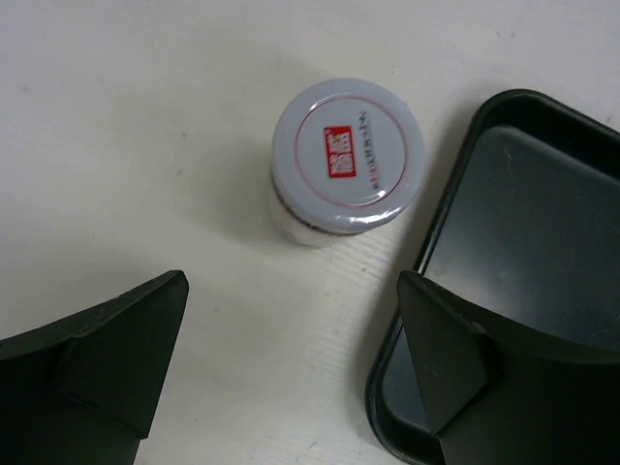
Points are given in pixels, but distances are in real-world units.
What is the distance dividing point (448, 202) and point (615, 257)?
14.0 cm

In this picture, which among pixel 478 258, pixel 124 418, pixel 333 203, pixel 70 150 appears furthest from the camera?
pixel 478 258

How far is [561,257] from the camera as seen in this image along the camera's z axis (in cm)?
25.5

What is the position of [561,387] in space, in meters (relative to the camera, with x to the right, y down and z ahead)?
(0.037, 0.021, 0.054)

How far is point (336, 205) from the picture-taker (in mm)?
146

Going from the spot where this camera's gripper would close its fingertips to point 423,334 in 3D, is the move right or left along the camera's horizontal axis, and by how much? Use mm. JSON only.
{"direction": "right", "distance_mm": 42}

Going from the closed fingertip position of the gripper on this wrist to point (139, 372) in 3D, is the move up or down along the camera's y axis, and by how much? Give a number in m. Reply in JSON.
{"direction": "down", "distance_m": 0.023}

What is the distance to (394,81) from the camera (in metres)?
0.253

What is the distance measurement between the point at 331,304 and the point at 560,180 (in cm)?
18.2

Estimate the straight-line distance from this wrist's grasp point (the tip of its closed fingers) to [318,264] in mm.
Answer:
88

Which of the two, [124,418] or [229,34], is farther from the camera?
[229,34]

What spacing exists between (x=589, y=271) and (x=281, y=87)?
24.3cm

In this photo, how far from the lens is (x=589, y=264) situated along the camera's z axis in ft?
0.844

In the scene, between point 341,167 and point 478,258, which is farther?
point 478,258

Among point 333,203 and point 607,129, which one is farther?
point 607,129

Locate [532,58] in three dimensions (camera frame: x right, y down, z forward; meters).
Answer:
(0.164, -0.128, 0.266)

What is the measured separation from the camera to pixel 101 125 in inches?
9.02

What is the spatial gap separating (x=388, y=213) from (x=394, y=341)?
3.81 inches

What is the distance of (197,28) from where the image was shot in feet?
0.792

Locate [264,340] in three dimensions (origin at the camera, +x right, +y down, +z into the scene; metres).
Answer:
(-0.023, 0.062, 0.229)

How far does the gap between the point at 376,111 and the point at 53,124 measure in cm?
19.6

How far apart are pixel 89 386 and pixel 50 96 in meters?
0.214

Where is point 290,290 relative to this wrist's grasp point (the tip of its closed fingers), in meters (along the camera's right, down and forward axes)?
(-0.003, 0.016, 0.084)

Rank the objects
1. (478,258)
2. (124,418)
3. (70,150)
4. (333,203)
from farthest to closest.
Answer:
(478,258) > (70,150) > (333,203) > (124,418)

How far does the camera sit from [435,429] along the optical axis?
10.8cm

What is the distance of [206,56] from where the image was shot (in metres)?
0.240

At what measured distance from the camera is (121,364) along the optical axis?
0.099 m
